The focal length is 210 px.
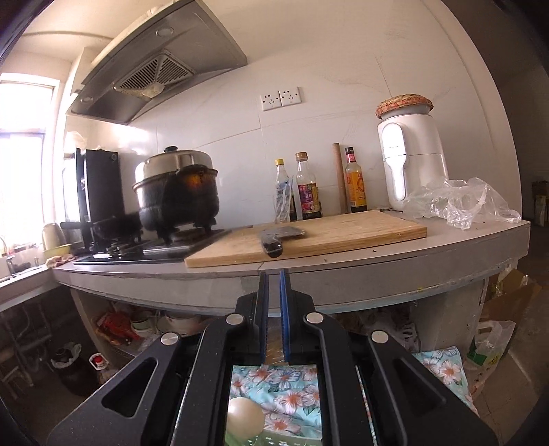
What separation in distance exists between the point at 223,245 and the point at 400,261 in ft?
1.150

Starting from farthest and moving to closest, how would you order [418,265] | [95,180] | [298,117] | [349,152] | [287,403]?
[95,180] > [298,117] > [349,152] > [287,403] > [418,265]

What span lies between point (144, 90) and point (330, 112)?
88.5 cm

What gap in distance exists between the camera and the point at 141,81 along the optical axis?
0.680 meters

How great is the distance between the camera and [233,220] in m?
0.943

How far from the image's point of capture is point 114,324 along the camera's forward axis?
737 millimetres

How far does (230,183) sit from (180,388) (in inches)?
35.86

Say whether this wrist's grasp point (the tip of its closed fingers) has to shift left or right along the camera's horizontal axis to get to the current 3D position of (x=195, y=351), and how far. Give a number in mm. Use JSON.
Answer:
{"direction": "left", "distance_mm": 31}

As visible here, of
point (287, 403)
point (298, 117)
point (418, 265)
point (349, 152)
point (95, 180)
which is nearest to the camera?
point (418, 265)

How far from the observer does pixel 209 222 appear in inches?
25.23

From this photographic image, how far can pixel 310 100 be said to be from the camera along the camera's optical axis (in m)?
0.767

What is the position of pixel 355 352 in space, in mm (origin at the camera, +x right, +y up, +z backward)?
(32, -48, -66)

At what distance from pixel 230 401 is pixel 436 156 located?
74.2 cm

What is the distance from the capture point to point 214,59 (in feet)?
2.392

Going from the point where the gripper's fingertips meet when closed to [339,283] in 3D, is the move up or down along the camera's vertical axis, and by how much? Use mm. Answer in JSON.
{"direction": "down", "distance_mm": 46}

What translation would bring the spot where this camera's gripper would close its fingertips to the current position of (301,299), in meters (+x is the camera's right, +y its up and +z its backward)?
(0.013, 0.002, 0.034)

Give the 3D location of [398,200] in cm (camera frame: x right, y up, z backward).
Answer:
(36.1, 7.4, -52.0)

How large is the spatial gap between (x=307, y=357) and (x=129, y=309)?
1.219 m

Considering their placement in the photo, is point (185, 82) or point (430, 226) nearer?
point (430, 226)

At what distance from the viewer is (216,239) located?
0.592 metres

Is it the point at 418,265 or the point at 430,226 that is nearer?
the point at 418,265

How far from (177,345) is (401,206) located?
61.3 cm

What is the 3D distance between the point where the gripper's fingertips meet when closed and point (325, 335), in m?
0.063

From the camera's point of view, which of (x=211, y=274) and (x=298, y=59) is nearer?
(x=211, y=274)

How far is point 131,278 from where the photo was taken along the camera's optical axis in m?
0.398

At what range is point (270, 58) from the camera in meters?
0.769

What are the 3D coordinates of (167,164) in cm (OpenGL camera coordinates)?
(-28.5, 17.1, -51.0)
